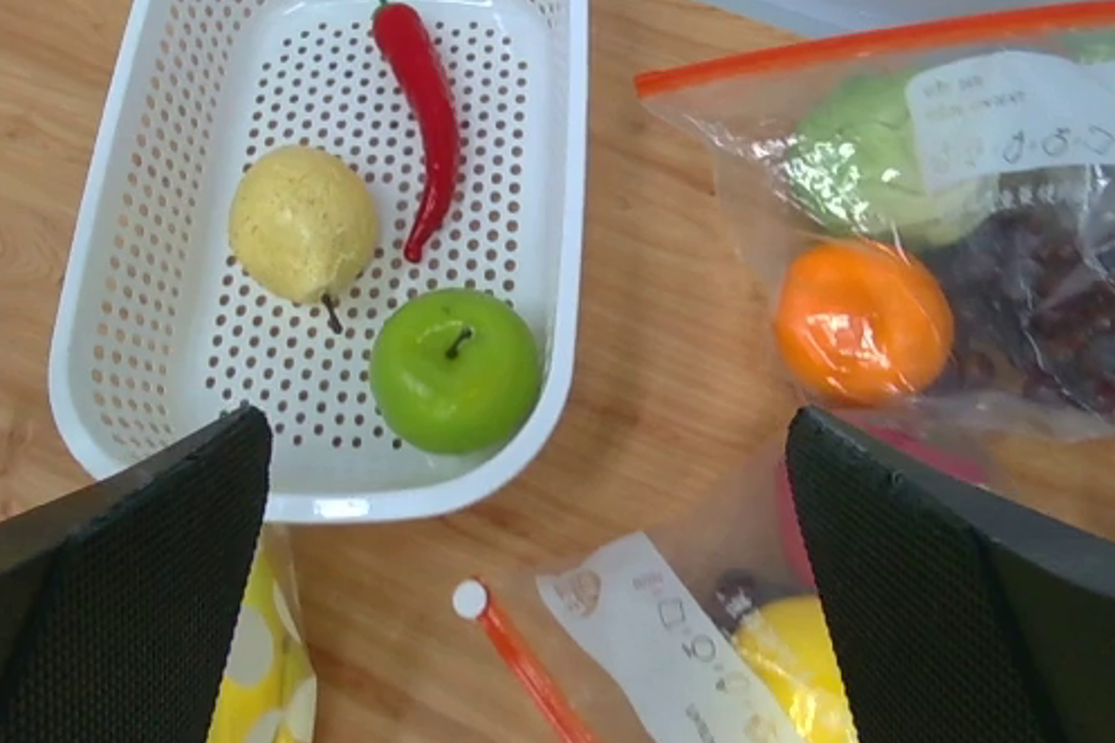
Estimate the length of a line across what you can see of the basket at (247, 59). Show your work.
True size ≈ 24.2 cm
Edges: (87, 176), (582, 203)
Size in the image = √((582 - 87)² + (203 - 176)²) = 496 px
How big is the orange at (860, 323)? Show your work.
True size ≈ 7.9 cm
Edges: (775, 323), (952, 323)
Size in the image = 952 - 775 = 177 px
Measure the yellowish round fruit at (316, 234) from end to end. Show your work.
True size ≈ 7.7 cm
Edges: (245, 178), (361, 270)
Size in the image = √((361 - 245)² + (270 - 178)²) = 148 px
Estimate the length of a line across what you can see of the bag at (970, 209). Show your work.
True size ≈ 18.8 cm
Edges: (942, 21), (1003, 429)
Size in the image = √((1003 - 942)² + (429 - 21)²) = 413 px
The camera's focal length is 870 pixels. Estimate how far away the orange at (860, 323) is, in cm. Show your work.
Distance = focal length × true size / size in the image = 870 × 7.9 / 177 = 38.8 cm
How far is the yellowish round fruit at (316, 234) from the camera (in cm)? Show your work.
Distance = focal length × true size / size in the image = 870 × 7.7 / 148 = 45.3 cm
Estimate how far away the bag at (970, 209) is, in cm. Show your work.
Distance = focal length × true size / size in the image = 870 × 18.8 / 413 = 39.6 cm
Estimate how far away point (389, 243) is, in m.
0.492
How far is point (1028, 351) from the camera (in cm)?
39.6
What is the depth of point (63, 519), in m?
0.095
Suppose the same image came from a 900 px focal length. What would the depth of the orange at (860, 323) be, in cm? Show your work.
Distance = focal length × true size / size in the image = 900 × 7.9 / 177 = 40.2 cm
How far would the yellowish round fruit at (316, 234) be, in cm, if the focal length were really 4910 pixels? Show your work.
Distance = focal length × true size / size in the image = 4910 × 7.7 / 148 = 255.5 cm
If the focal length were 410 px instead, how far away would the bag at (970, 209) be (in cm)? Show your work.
Distance = focal length × true size / size in the image = 410 × 18.8 / 413 = 18.7 cm
